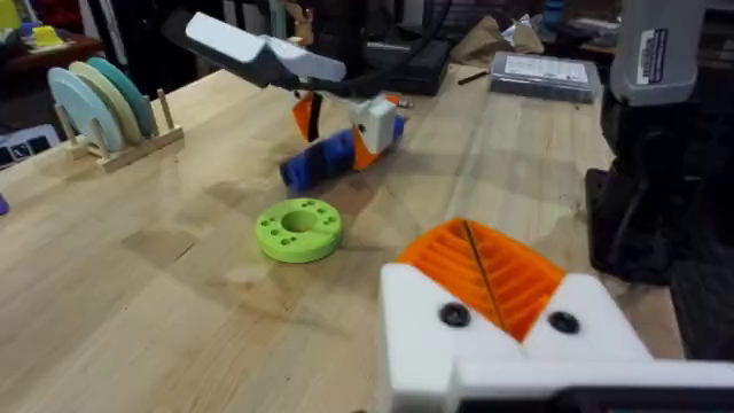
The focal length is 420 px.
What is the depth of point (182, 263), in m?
0.41
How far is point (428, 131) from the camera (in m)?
0.66
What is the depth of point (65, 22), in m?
2.68
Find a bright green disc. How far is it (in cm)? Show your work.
Location: (299, 225)
Edges: (256, 230), (342, 230)
Apparent span = 342 - 256 = 86 px
Physical span ≈ 8.7 cm
Distance = focal length · physical span / apparent span = 420 · 8.7 / 86 = 42.5 cm
